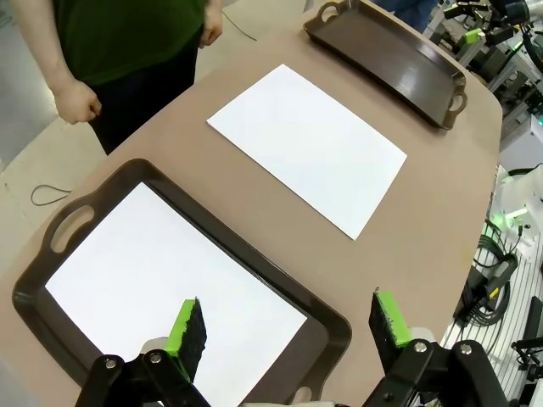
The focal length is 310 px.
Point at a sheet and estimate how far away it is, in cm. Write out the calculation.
Position in the image: (307, 145)
Endpoints: (246, 90), (381, 198)
Size in the image = sqrt((381 - 246)**2 + (198 - 90)**2) = 173 px
Real size ~ 29.8 cm
Depth = focal length * real size / size in the image = 310 * 29.8 / 173 = 53.4 cm
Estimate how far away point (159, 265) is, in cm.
37.7
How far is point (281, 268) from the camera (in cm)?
41.3
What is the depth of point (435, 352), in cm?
10.2
